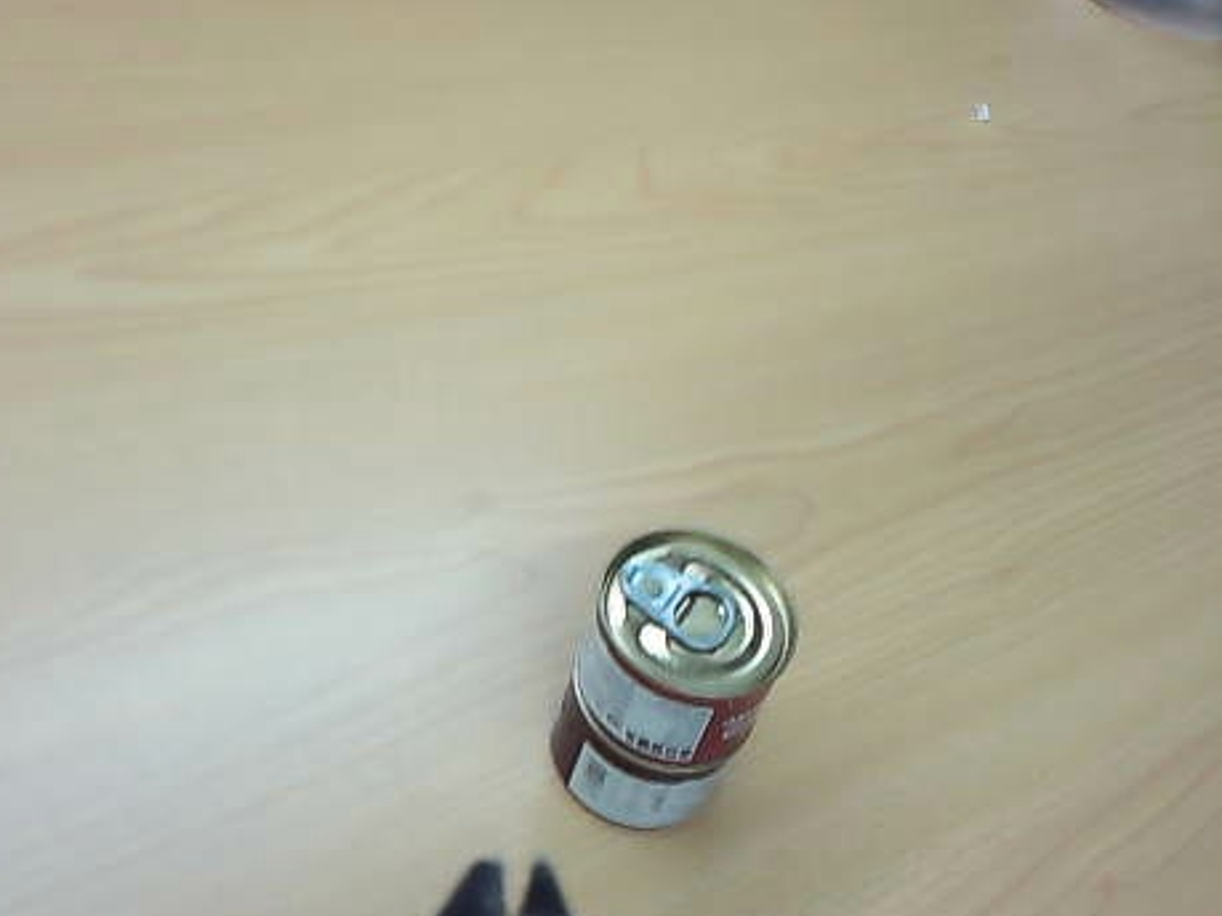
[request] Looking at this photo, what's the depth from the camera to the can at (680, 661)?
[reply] 319 millimetres
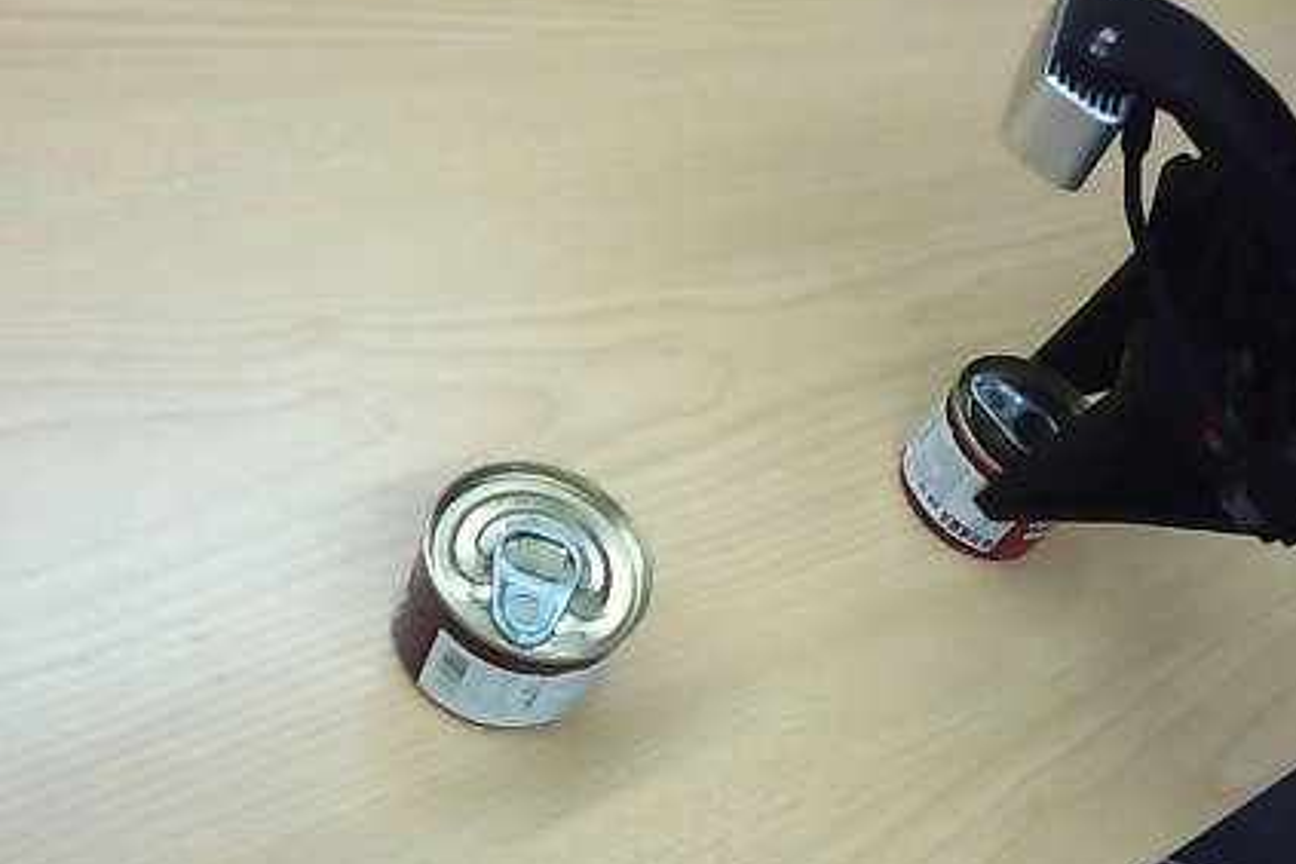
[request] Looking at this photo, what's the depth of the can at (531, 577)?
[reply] 314 millimetres
